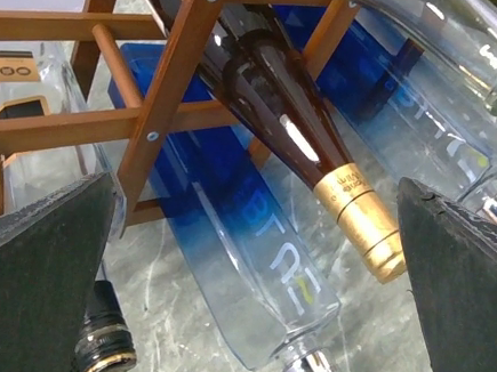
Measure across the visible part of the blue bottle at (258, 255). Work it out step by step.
Actual span ≈ 7.7 cm
Edge pixels: (201, 291), (295, 232)
Span in pixels = √((295 - 201)² + (291 - 232)²) = 111 px
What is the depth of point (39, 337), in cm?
10.3
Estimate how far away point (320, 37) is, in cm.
33.0
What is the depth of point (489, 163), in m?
0.300
